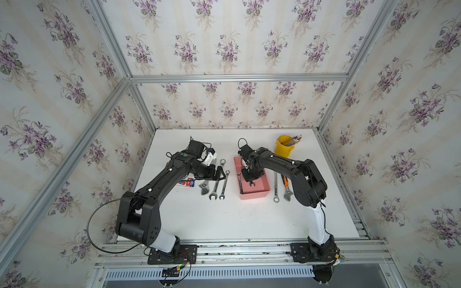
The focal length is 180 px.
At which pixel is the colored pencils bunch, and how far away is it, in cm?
(294, 140), 96.3 cm
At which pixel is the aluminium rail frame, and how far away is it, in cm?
(218, 260), 73.4 cm
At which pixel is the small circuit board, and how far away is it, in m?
(173, 271), 0.722 m
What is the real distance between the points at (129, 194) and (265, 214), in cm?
63.9
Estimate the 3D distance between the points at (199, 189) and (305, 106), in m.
0.850
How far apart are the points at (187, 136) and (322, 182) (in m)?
0.945
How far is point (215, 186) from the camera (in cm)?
95.4
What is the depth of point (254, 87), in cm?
105.1
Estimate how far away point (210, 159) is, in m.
0.790
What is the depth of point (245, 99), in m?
1.107
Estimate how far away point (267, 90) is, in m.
1.071
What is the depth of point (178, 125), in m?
1.243
